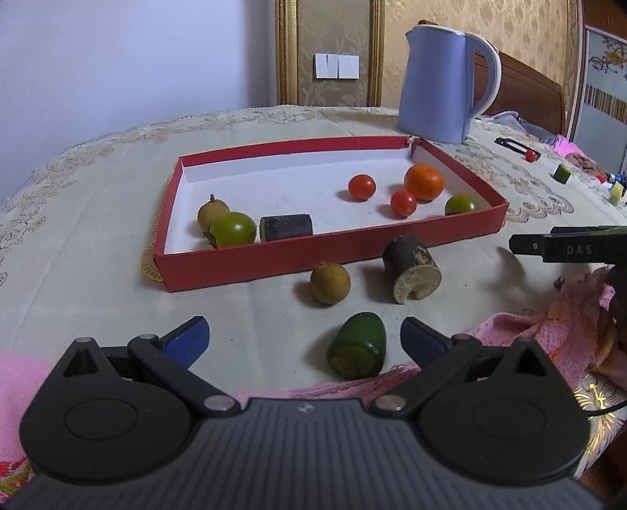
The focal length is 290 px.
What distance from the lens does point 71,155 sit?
0.49 metres

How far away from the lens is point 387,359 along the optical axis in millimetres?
155

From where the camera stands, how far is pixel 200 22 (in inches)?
27.18

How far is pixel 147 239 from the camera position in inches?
9.64

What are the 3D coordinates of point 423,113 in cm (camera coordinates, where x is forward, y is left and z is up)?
(48.4, -22.4, 25.6)

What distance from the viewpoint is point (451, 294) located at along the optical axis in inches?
7.62

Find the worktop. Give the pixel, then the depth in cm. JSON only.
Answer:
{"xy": [86, 235], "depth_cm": 25.1}

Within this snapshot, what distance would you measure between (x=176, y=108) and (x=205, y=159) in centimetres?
69.6

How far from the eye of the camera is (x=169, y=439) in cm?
4.5

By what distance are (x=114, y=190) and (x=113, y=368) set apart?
0.35m

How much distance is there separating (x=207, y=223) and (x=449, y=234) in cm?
20.7

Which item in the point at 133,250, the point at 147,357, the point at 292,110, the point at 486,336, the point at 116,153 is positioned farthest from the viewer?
the point at 292,110

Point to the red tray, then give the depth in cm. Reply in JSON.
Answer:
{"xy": [274, 260], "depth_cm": 19.7}

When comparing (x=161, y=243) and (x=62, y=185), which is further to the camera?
(x=62, y=185)

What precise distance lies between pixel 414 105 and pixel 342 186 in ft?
1.04

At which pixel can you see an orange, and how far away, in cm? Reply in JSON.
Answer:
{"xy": [424, 182], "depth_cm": 28.3}

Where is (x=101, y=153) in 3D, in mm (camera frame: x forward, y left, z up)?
(463, 412, 191)

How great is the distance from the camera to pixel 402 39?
3.037ft

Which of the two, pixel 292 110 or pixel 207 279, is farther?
pixel 292 110

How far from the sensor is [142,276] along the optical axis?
0.20 m

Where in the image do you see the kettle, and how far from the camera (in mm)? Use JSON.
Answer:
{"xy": [443, 82], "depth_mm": 432}
